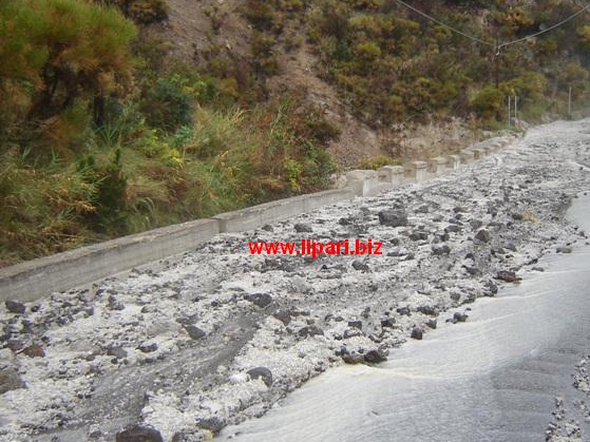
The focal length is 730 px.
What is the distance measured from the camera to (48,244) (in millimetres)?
7111

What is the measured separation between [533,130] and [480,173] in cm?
1576

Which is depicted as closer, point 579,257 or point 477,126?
point 579,257

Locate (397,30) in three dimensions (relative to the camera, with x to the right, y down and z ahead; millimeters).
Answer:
(3978, -7419, 28257)

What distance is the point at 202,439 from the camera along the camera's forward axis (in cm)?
398

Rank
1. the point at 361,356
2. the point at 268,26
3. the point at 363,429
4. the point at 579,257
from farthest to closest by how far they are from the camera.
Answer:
the point at 268,26 > the point at 579,257 > the point at 361,356 > the point at 363,429

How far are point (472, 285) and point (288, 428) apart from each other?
10.8ft

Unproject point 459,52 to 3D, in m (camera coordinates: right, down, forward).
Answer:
(7.11, -7.29, 31.39)

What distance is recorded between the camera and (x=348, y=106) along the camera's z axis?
918 inches

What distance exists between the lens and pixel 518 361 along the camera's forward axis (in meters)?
5.07

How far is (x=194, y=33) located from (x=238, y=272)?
56.9 feet

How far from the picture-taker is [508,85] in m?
32.3

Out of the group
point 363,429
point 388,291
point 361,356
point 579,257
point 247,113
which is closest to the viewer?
point 363,429

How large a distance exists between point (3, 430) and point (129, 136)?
250 inches

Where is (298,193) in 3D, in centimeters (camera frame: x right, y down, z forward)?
(5, -43, 1150)

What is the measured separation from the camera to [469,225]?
9743 mm

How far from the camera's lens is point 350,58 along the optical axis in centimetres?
2555

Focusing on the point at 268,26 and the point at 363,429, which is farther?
the point at 268,26

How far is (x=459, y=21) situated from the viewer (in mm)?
33570

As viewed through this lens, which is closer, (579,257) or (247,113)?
(579,257)

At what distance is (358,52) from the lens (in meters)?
25.7

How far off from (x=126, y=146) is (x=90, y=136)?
0.56 metres

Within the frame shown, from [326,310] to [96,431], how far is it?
8.40 feet
